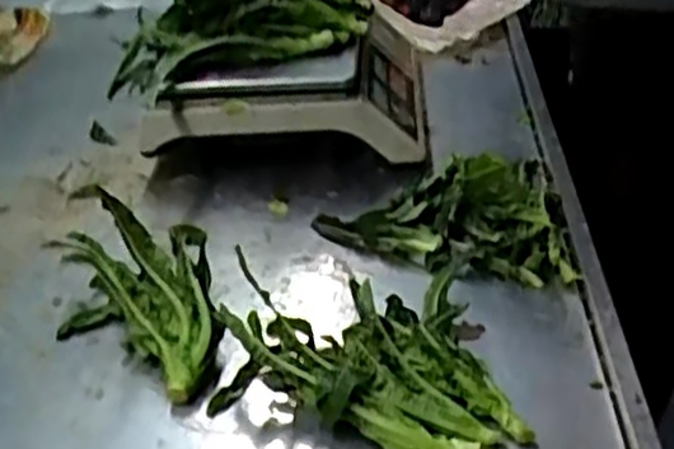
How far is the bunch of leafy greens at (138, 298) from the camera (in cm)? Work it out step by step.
Edge pixels: (48, 241), (222, 335)
Physical span: about 16.7 cm
Span in pixels = sqrt((222 - 48)^2 + (335 - 241)^2) = 198 px
Focal length: about 870 px
Depth = focal length * physical span / span in pixels = 870 * 16.7 / 198 = 73.4 cm
